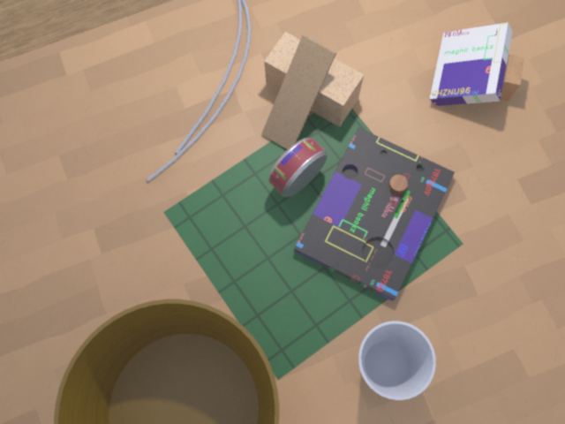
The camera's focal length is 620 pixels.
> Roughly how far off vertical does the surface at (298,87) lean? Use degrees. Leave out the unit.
44
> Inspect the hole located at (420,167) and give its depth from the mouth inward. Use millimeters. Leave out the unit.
8
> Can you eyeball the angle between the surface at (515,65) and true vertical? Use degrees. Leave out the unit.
90
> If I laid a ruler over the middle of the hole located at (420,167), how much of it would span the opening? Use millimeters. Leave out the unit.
12
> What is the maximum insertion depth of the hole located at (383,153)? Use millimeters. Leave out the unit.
5
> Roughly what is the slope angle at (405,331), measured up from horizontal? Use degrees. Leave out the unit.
81
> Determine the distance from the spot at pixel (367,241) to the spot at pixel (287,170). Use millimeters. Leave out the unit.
151
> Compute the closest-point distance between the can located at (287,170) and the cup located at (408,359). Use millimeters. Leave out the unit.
214
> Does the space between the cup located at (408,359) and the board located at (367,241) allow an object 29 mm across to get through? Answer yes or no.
Yes
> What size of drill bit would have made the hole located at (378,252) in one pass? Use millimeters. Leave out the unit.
44
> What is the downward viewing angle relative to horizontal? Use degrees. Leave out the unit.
73
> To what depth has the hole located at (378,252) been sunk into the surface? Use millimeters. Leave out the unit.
6
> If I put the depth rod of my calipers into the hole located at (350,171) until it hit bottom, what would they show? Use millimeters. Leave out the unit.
10
